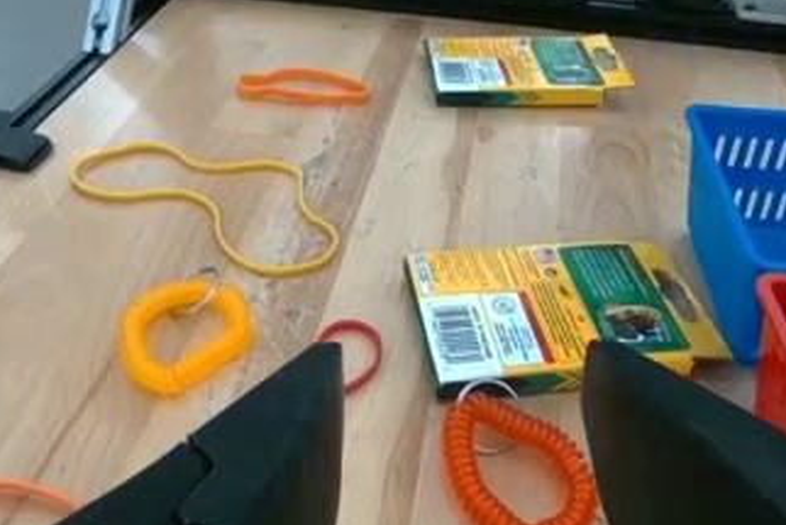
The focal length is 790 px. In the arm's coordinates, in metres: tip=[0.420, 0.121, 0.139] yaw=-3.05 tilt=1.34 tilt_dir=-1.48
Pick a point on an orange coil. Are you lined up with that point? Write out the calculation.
Orange coil: pixel (521, 472)
Going straight down, the gripper lands: below the picture
Error right in the picture ≈ 0.037 m
Error up in the picture ≈ 0.093 m
Picture right, in the arm's axes = (cos(yaw), sin(yaw)) = (cos(-3.05), sin(-3.05)) = (-0.996, -0.091)
Picture up, in the arm's axes = (-sin(yaw), cos(yaw)) = (0.091, -0.996)
Move = error right · picture right + error up · picture up = 0.037 · (-0.996, -0.091) + 0.093 · (0.091, -0.996) = (-0.028, -0.096) m
New position = tip + move = (0.420, 0.121) + (-0.028, -0.096) = (0.392, 0.025) m
Distance to move = √((-0.028)² + (-0.096)²) = 0.100 m
Lined up (within 0.02 m)? 0.100 ≥ 0.02, so no
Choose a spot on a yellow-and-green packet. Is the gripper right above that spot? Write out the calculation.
Yellow-and-green packet: pixel (560, 306)
Going straight down, the gripper lands: below the picture
Error right in the picture ≈ 0.059 m
Error up in the picture ≈ 0.161 m
Picture right, in the arm's axes = (cos(yaw), sin(yaw)) = (cos(-3.05), sin(-3.05)) = (-0.996, -0.091)
Picture up, in the arm's axes = (-sin(yaw), cos(yaw)) = (0.091, -0.996)
Move = error right · picture right + error up · picture up = 0.059 · (-0.996, -0.091) + 0.161 · (0.091, -0.996) = (-0.044, -0.166) m
New position = tip + move = (0.420, 0.121) + (-0.044, -0.166) = (0.376, -0.045) m
Distance to move = √((-0.044)² + (-0.166)²) = 0.172 m
Lined up (within 0.02 m)? 0.172 ≥ 0.02, so no
